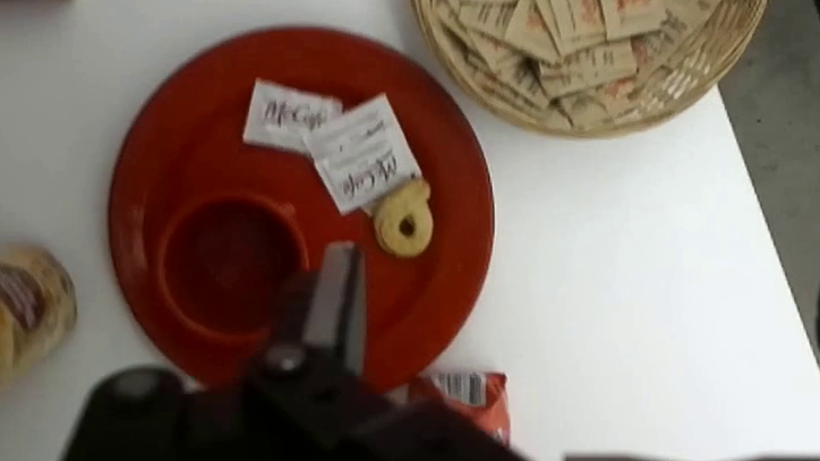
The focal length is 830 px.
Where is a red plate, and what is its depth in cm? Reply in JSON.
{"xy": [227, 193], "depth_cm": 51.1}
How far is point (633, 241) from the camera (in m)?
0.61
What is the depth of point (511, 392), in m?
0.61
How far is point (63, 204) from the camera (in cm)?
58.1
